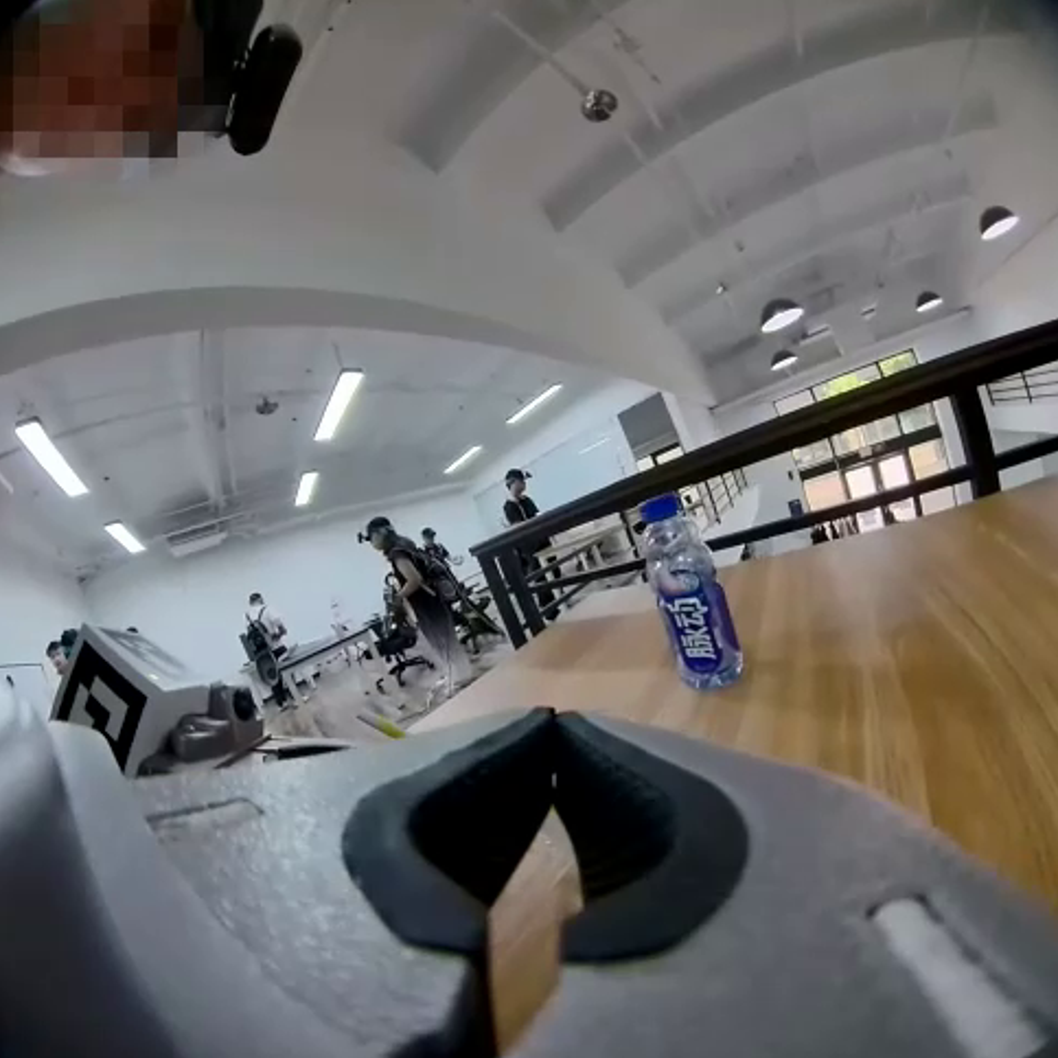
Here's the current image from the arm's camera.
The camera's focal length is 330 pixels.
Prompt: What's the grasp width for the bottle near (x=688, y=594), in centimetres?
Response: Just about 6.4 cm.

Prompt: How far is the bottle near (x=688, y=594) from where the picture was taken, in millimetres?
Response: The bottle near (x=688, y=594) sits about 298 mm away.

